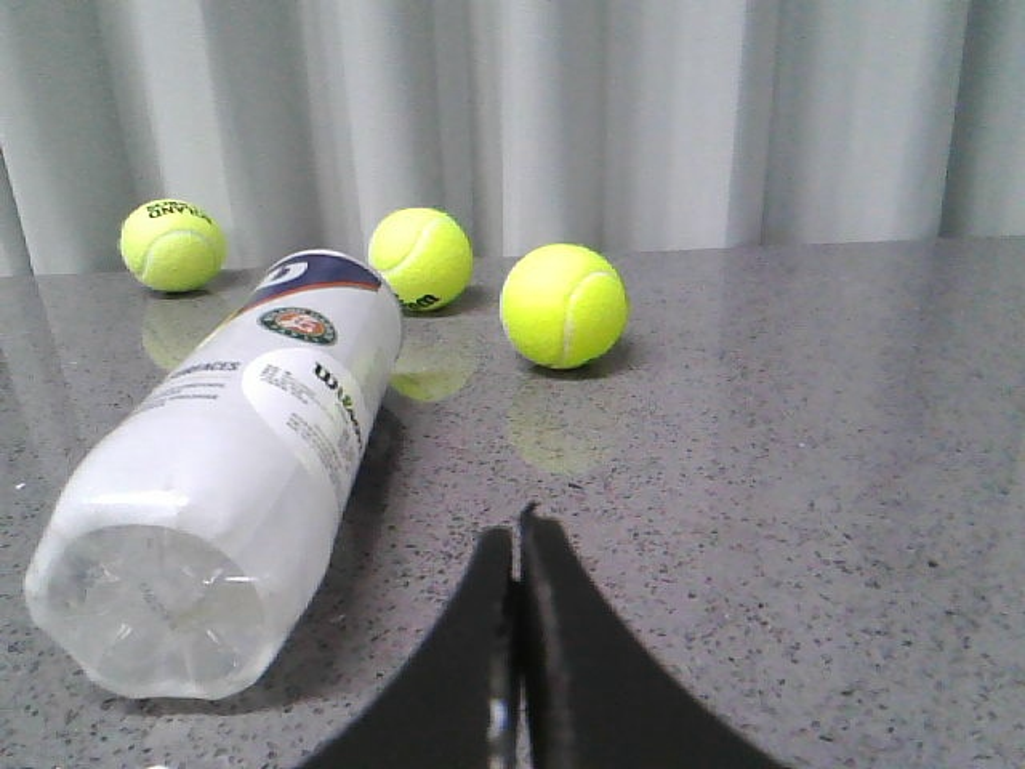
Camera-to-tennis can range? Roughly is fine. Use a full sentence. Answer: In this image, the depth of the tennis can is roughly 21 centimeters.
For a two-finger grasp, how wide is the tennis can? Roughly is fine. Use a full sentence. Answer: For the tennis can, the width is 7 centimeters.
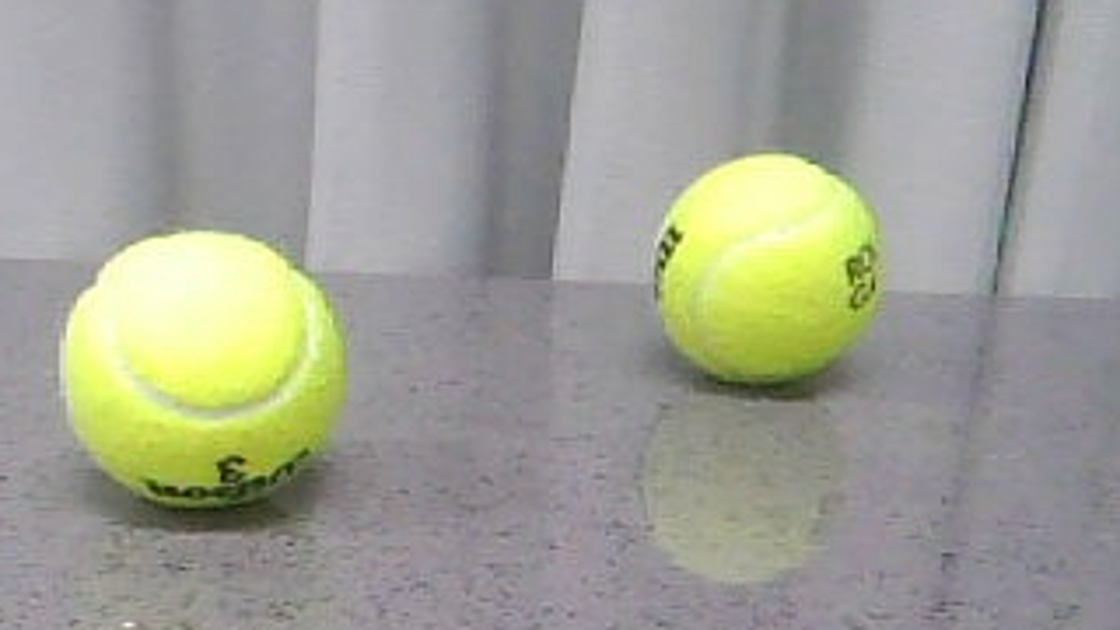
Camera-to-ball range? Roughly is fine. Use a full sentence. Answer: In this image, the depth of the ball is roughly 37 centimeters.
For a two-finger grasp, how wide is the ball? Roughly is fine. Use a full sentence. Answer: For the ball, the width is 6 centimeters.
